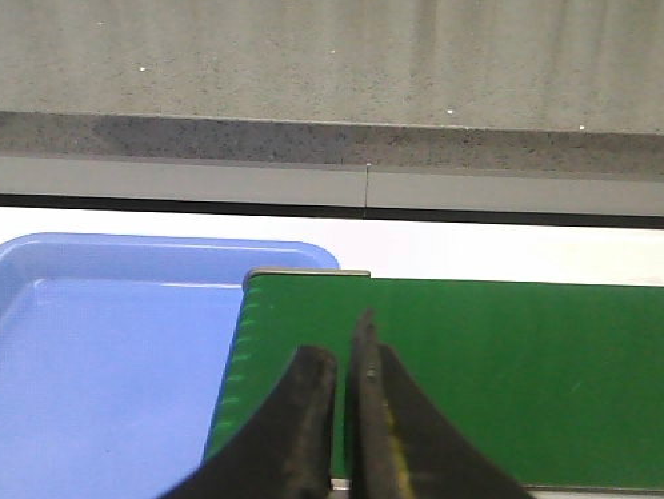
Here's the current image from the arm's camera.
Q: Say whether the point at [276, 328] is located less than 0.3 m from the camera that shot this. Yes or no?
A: No
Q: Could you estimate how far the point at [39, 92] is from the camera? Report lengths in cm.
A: Roughly 59.8 cm
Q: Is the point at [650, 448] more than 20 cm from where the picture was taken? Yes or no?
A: Yes
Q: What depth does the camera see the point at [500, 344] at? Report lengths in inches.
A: Roughly 14.4 in
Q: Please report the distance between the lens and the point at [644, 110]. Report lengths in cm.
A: Roughly 59.5 cm
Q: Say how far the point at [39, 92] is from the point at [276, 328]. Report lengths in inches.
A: Roughly 14.6 in
